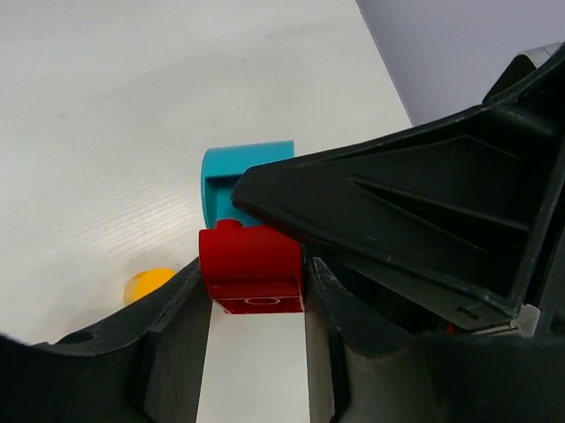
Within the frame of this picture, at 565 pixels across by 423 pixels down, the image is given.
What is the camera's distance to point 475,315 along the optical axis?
9.6 cm

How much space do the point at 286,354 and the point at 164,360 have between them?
28.7 cm

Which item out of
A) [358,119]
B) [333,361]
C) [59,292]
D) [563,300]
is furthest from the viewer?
[358,119]

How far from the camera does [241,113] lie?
37.7cm

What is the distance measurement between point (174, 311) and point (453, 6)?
0.55m

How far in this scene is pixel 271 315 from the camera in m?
0.35

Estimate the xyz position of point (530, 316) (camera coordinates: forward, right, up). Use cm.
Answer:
(9.4, 6.0, -2.6)

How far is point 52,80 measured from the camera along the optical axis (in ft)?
0.93

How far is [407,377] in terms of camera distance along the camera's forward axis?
42 mm

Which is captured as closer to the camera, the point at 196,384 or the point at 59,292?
the point at 196,384

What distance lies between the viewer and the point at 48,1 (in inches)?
11.52

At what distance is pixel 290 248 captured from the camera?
0.12 m

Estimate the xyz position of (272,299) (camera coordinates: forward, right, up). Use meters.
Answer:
(0.135, -0.004, -0.031)

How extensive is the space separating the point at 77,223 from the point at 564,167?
0.916ft

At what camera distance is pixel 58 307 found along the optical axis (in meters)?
0.25

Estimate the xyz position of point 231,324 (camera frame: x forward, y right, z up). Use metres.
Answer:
(0.325, -0.044, -0.096)

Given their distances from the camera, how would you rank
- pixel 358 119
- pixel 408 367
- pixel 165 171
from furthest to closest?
pixel 358 119 > pixel 165 171 > pixel 408 367

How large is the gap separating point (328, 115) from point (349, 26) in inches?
5.69

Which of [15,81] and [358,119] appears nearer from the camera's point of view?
[15,81]

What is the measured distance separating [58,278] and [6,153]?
0.09 meters

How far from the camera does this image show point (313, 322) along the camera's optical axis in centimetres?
10.4

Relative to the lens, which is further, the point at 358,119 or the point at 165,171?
the point at 358,119

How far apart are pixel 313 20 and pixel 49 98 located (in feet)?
1.03
